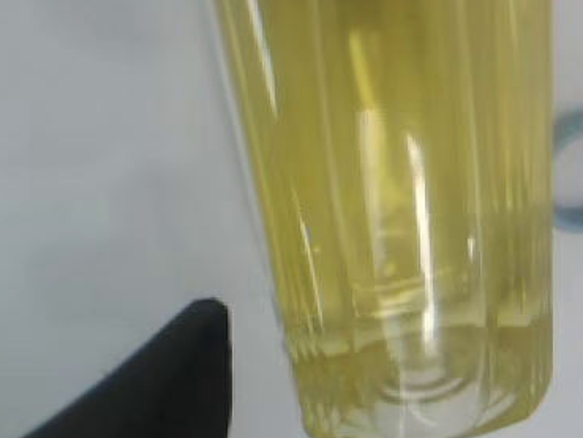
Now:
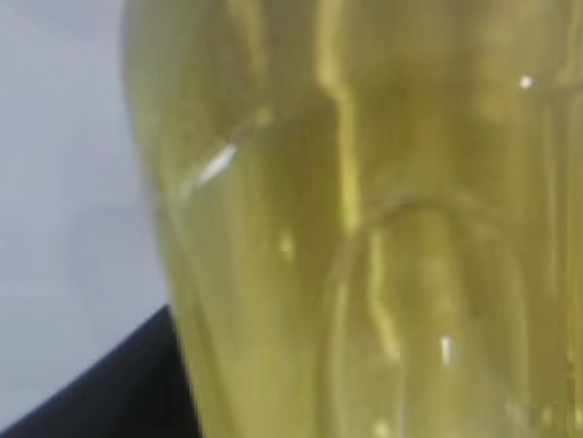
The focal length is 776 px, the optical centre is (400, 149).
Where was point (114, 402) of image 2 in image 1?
on the gripper
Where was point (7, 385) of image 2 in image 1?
[63, 197]
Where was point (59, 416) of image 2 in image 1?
on the gripper
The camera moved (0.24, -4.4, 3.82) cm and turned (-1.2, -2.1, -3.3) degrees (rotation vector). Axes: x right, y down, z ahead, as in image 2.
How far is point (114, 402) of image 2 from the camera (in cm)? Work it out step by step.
Same point in image 1: it moves with the camera, so can't triangulate
Depth ≈ 8.8 cm
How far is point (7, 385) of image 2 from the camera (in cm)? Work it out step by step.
Same point in image 1: (63, 197)
Lens distortion: small
Corrected for the turn = (63, 197) rotated by (1.2, 2.1, 3.3) degrees = (95, 162)
Parallax in y = 162 - 385 = -223 px
Pixels from centre = 162 - 149 = 13 px
Depth = (focal length · move down - pixels from centre · move ahead) / parallax = (776 · (-4.4) - 13 · 3.82) / (-223) = (-3414.4 - 49.66) / (-223) = -3464.06 / (-223) = 15.5 cm
